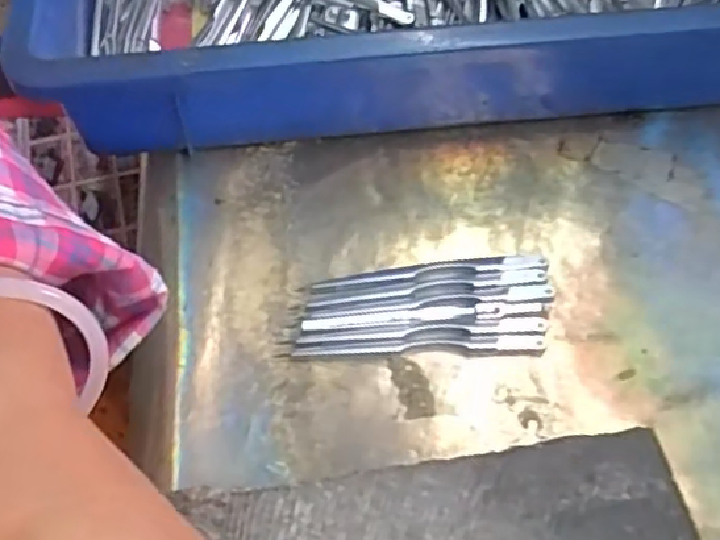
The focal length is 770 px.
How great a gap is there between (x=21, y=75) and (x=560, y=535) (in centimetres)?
25.7

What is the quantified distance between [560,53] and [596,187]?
7.4 cm

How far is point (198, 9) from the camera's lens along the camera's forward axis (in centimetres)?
40.7

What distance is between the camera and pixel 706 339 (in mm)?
338

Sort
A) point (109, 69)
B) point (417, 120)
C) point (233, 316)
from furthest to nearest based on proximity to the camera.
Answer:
1. point (417, 120)
2. point (233, 316)
3. point (109, 69)

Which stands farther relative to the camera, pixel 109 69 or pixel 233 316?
pixel 233 316

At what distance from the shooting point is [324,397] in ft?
1.07

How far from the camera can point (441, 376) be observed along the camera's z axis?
0.33 meters

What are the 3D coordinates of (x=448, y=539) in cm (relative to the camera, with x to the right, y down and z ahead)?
(2.5, 7.6, 24.6)

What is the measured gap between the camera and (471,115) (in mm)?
377

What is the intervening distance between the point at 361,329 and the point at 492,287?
0.196 feet

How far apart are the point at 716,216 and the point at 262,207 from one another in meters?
0.21

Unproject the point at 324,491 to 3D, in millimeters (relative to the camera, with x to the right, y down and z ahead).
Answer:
(-12, 66, 252)

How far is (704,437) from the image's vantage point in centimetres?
32.1

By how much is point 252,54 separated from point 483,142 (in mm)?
138

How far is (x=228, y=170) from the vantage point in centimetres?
37.0

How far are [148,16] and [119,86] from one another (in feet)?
0.34

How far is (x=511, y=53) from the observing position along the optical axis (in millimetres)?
322

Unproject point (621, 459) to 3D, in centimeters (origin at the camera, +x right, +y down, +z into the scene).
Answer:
(7.9, 5.6, 25.7)

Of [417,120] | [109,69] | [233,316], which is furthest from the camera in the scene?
[417,120]

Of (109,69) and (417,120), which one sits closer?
(109,69)

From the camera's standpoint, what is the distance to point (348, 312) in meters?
0.34
